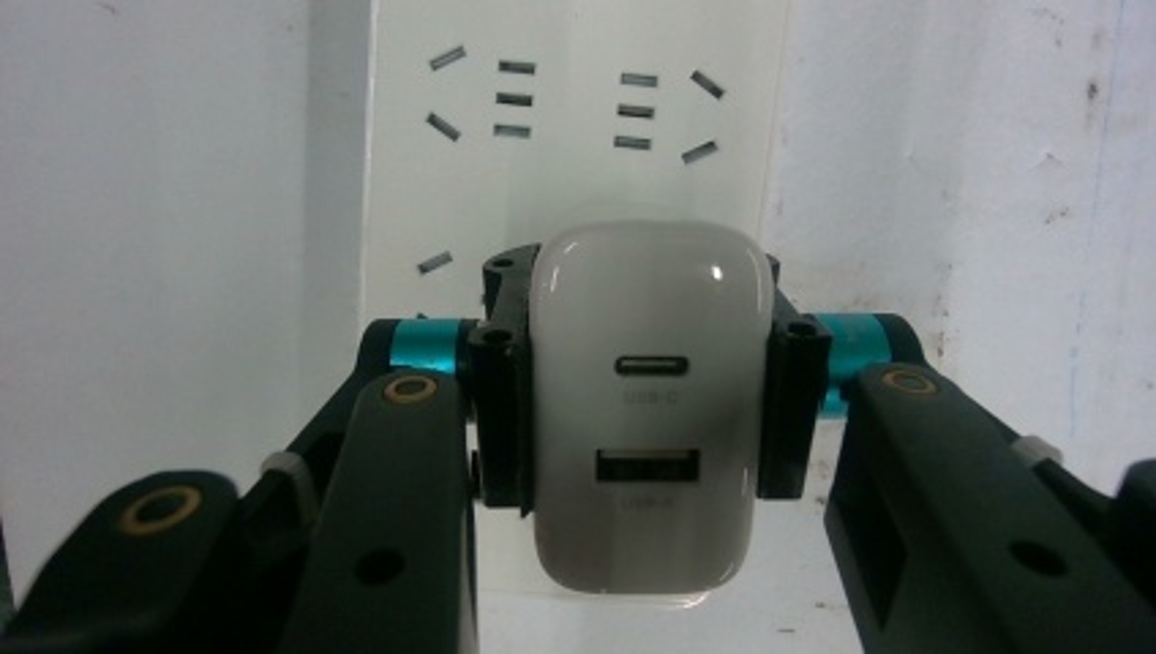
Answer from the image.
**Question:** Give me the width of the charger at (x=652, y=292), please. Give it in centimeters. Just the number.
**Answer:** 3

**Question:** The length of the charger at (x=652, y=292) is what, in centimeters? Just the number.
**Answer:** 6

